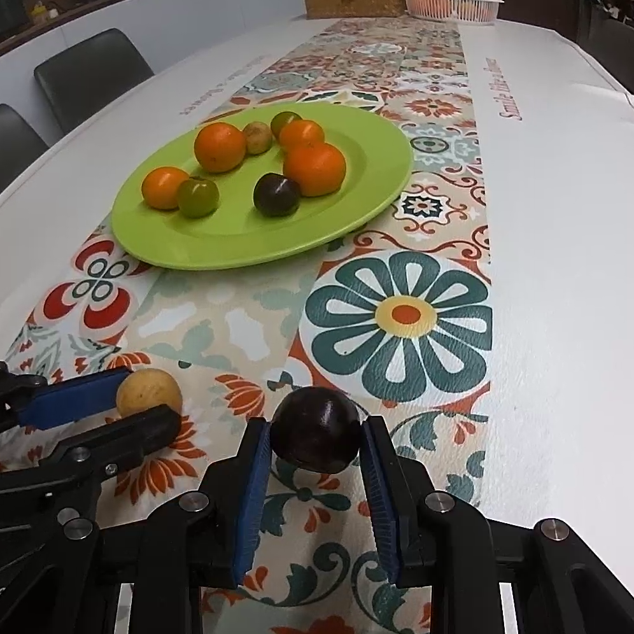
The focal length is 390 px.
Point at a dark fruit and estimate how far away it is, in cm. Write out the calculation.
Location: (315, 425)
Endpoints: (306, 469), (326, 388)
Size in the image = sqrt((326 - 306)^2 + (469 - 388)^2) = 83 px
True size ≈ 2.6 cm
Distance = focal length * true size / size in the image = 390 * 2.6 / 83 = 12.2 cm
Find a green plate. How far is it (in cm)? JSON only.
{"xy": [237, 235], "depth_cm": 22.8}
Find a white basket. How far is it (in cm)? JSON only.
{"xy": [428, 3], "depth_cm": 69.9}
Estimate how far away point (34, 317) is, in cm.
22.5
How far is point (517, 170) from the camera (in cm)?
25.6
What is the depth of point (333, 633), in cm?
10.5
